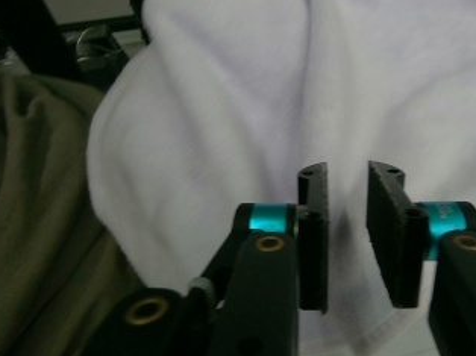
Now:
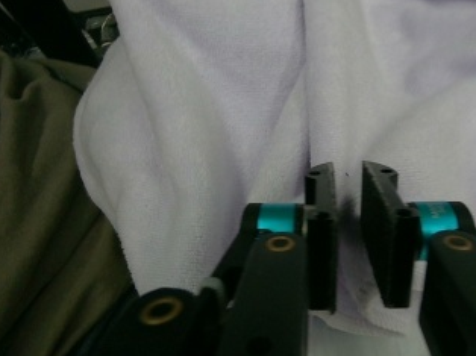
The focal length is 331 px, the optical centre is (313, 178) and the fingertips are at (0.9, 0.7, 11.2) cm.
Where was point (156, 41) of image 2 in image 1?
[193, 62]
